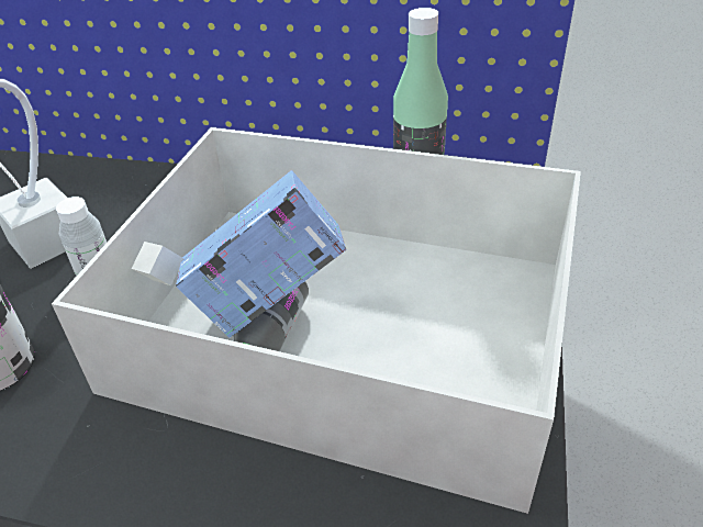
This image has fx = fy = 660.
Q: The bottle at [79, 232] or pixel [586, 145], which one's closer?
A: bottle at [79, 232]
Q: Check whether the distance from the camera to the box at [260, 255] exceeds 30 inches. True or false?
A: false
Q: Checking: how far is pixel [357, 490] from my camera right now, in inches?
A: 21.1
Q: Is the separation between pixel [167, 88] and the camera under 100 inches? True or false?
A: true
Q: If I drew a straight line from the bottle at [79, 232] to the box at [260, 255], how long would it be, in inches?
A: 9.3
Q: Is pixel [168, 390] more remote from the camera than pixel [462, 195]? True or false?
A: false
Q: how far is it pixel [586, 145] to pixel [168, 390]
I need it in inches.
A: 76.3
